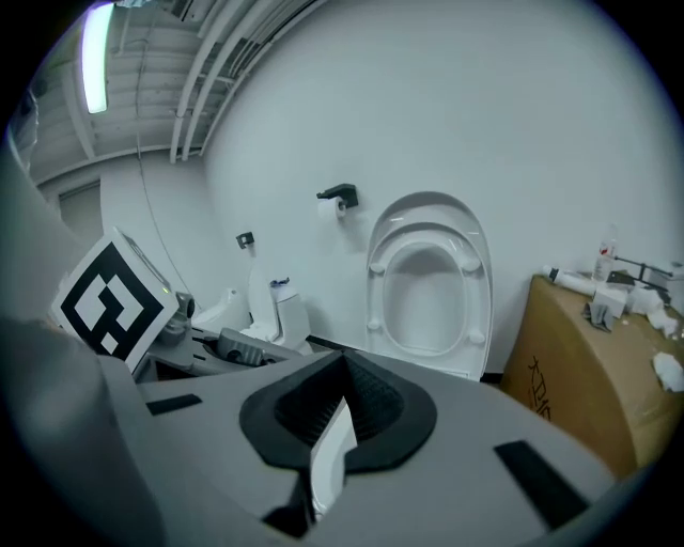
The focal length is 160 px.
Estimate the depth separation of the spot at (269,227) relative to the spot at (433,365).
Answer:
0.781 m
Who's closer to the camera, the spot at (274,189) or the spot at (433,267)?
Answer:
the spot at (433,267)
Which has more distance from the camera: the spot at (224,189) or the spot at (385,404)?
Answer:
the spot at (224,189)
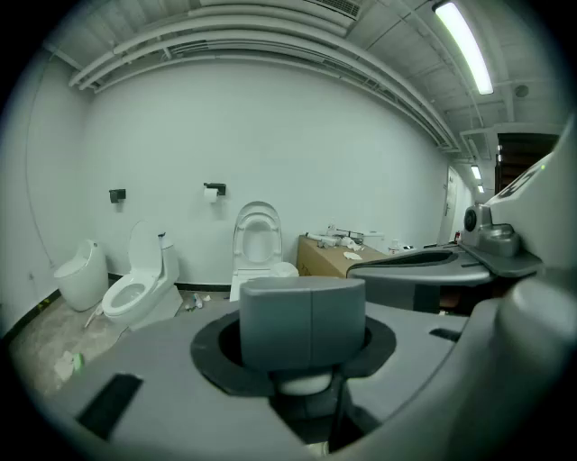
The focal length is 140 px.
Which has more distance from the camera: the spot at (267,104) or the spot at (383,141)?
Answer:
the spot at (383,141)
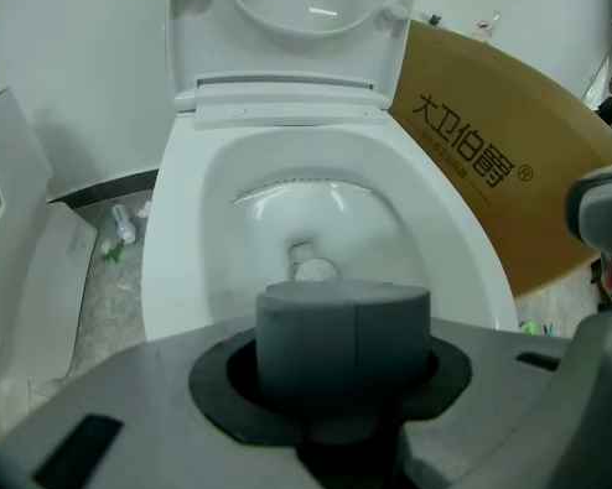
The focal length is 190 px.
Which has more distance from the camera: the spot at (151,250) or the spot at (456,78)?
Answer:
the spot at (456,78)
